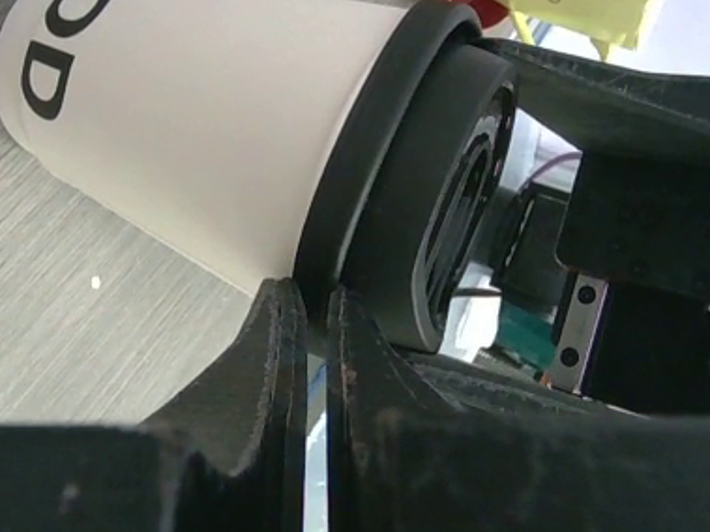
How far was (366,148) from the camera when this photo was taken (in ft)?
0.433

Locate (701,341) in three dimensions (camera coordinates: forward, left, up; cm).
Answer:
(20.9, -9.6, -2.1)

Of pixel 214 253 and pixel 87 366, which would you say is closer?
pixel 214 253

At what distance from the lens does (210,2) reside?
0.160 m

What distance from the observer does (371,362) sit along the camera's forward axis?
0.099 meters

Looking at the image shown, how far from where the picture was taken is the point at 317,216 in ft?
0.442

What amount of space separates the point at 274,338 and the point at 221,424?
1.24 inches

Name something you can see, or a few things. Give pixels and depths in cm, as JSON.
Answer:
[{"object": "takeout coffee", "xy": [195, 132], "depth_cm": 14.8}]

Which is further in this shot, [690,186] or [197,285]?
[197,285]

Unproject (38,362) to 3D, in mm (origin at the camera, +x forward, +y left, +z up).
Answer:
(253, 109, -33)

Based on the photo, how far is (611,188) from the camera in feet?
0.716

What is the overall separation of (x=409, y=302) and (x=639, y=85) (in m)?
0.085

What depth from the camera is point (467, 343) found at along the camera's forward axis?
898mm

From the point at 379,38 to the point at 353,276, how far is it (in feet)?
0.153

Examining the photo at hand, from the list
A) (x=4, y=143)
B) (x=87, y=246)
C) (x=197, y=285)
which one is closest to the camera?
(x=4, y=143)

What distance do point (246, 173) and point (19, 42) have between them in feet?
0.266

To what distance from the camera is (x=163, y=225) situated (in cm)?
16.6

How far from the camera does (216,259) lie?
160 millimetres
